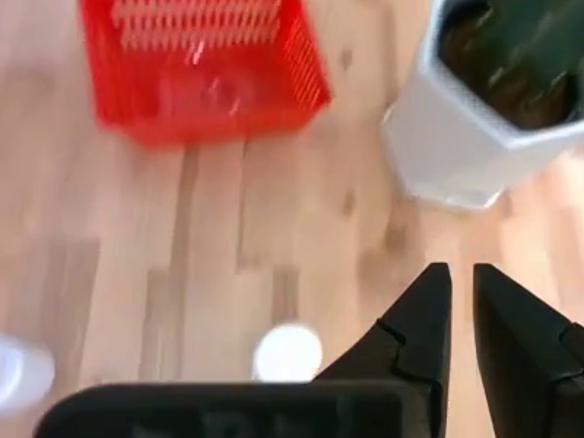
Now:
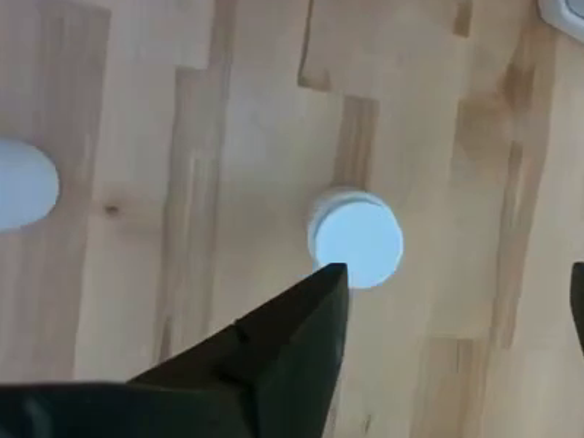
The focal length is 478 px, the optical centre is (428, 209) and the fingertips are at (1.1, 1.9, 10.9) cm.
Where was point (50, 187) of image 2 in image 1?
[45, 376]
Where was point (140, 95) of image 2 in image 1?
[121, 293]
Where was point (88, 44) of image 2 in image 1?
[83, 266]
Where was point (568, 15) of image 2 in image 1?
[422, 185]
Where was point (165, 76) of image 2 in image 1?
[140, 278]
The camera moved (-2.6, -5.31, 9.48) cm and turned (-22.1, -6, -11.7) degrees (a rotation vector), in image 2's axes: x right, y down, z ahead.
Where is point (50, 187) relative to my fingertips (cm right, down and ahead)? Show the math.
Match in image 1: (45, 376)
Lens distortion: small
Corrected for the turn = (45, 376) rotated by (22.1, 6, 11.7) degrees = (124, 114)
Parallax in x = 124 - 50 = 74 px
Pixels from centre = 124 - 428 = -304 px
Depth = (focal length * move right - pixels from centre * move ahead) / parallax = (478 * (-2.6) - (-304) * 9.48) / 74 = (-1242.8 - (-2881.92)) / 74 = 1639.12 / 74 = 22.2 cm
Right of the camera: about -17.8 cm
Down from the camera: about -1.0 cm
Offset = (right, down, depth) - fingertips = (-17.8, -1.0, 22.2) - (1.1, 1.9, 10.9) = (-18.9, -2.9, 11.3) cm
Would the fingertips close on that exact spot? no
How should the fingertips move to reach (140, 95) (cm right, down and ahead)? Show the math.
Match in image 1: (121, 293)
Lens distortion: small
Corrected for the turn = (121, 293) rotated by (22.1, 6, 11.7) degrees = (188, 50)
Parallax in x = 188 - 140 = 48 px
Pixels from centre = 188 - 428 = -240 px
Depth = (focal length * move right - pixels from centre * move ahead) / parallax = (478 * (-2.6) - (-240) * 9.48) / 48 = (-1242.8 - (-2275.2)) / 48 = 1032.4 / 48 = 21.5 cm
Right of the camera = (x - centre x) * depth / focal length = (140 - 428) * 21.5 / 478 = -13.0 cm
Down from the camera = (y - centre y) * depth / focal length = (95 - 209) * 21.5 / 478 = -5.1 cm
Offset = (right, down, depth) - fingertips = (-13.0, -5.1, 21.5) - (1.1, 1.9, 10.9) = (-14.1, -7.0, 10.6) cm
Would the fingertips close on that exact spot? no
